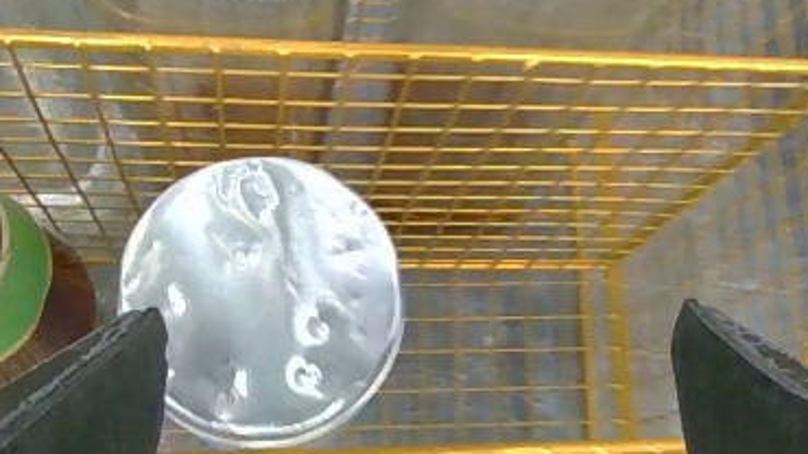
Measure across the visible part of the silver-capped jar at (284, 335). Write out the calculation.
True size: about 5.8 cm
Edge pixels: (207, 166), (327, 430)
Size in pixels = sqrt((327 - 207)^2 + (430 - 166)^2) = 290 px
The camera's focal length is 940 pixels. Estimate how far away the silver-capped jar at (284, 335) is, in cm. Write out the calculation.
Depth = focal length * true size / size in pixels = 940 * 5.8 / 290 = 18.8 cm
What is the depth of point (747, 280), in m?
0.41
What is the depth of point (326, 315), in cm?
18.7
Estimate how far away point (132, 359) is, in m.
0.13
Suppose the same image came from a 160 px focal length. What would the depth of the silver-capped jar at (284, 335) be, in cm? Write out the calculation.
Depth = focal length * true size / size in pixels = 160 * 5.8 / 290 = 3.2 cm
